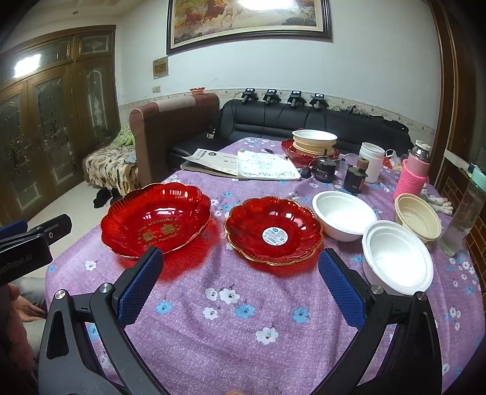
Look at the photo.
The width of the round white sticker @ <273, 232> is 4.5 cm.
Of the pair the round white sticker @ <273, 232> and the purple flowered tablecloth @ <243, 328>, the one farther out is the round white sticker.
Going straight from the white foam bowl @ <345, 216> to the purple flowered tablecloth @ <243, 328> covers 28.6 cm.
